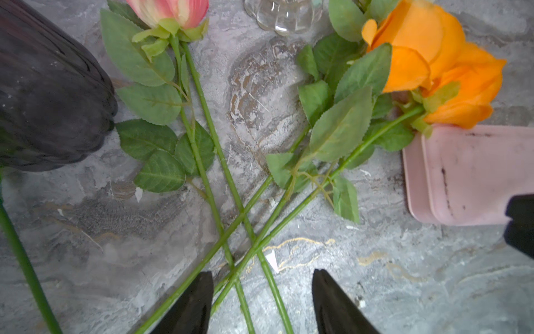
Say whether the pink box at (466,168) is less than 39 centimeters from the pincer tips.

Yes

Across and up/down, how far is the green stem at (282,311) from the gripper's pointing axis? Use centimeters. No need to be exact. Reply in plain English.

Aligning the claw with the green stem at (282,311) in the tool frame takes 2 centimeters to the right and 9 centimeters down.

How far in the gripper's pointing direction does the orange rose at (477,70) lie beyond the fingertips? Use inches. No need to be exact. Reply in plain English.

The approach-axis offset between the TCP and the orange rose at (477,70) is 4 inches.

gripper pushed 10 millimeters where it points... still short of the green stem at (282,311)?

Yes

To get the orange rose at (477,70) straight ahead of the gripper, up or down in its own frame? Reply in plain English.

For pointing at the orange rose at (477,70), the required vertical shift in the gripper's own frame is up.

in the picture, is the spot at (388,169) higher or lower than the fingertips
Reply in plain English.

The spot at (388,169) is higher in the picture.

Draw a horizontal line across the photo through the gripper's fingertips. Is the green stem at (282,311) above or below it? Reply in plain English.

In the photo, the green stem at (282,311) is below the gripper's fingertips.

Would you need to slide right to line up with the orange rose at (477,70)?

Yes

